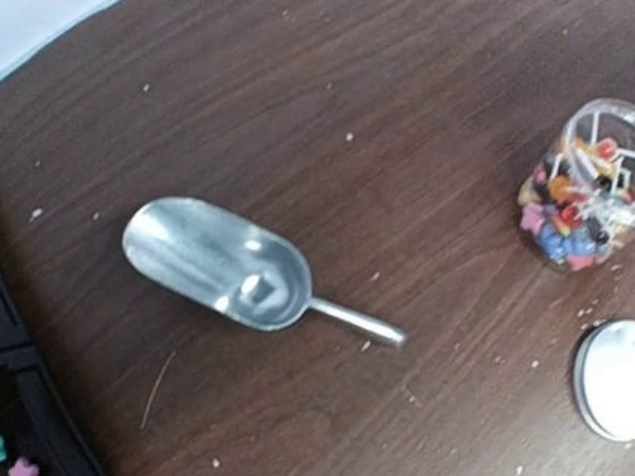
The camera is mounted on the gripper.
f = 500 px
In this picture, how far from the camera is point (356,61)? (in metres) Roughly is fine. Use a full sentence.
The estimated depth of point (356,61) from the camera is 0.41 metres.
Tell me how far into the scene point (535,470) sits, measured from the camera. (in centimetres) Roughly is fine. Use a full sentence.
Point (535,470) is at a depth of 28 centimetres.
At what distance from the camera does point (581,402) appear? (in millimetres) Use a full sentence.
Relative to the camera, point (581,402) sits at a depth of 296 millimetres.
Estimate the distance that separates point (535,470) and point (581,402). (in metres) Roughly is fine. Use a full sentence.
The straight-line distance between point (535,470) and point (581,402) is 0.06 metres.
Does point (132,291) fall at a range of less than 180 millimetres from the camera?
Nope.
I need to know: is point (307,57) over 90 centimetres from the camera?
Nope.
